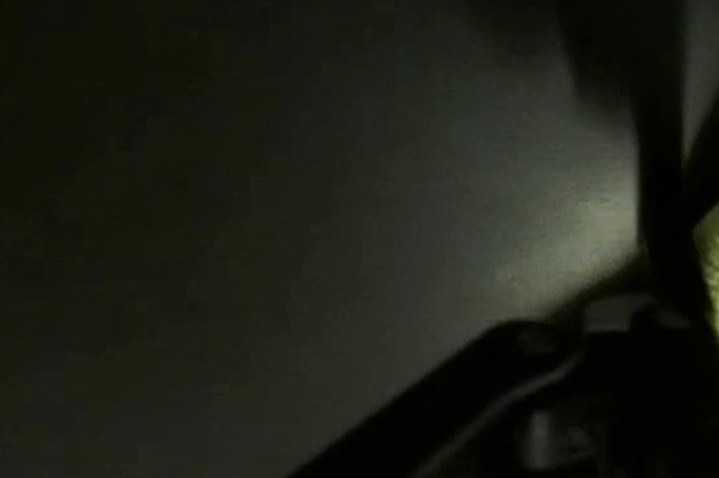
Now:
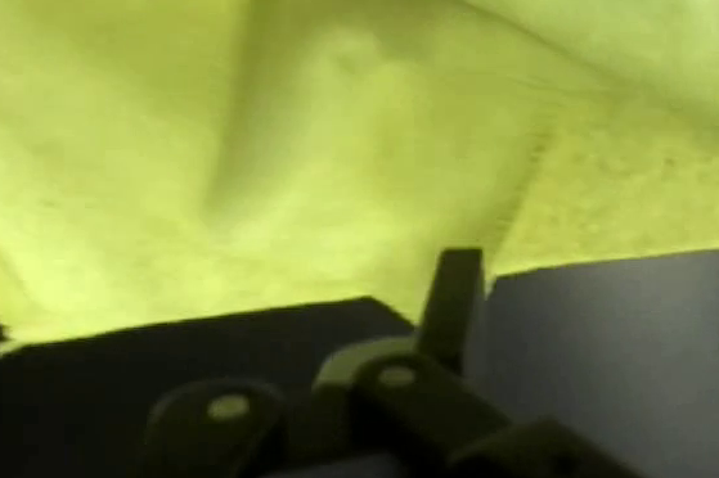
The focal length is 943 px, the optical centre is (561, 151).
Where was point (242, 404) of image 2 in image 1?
on the gripper
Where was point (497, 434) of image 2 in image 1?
on the gripper
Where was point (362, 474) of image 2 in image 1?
on the gripper
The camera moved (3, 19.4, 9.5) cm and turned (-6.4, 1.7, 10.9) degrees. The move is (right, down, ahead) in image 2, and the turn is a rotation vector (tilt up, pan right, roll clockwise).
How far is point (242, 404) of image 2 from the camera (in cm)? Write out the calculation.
In image 1: it moves with the camera, so can't triangulate
Estimated depth ~ 10.7 cm
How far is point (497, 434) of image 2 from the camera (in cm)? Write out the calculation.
In image 1: it moves with the camera, so can't triangulate
Estimated depth ~ 9.6 cm
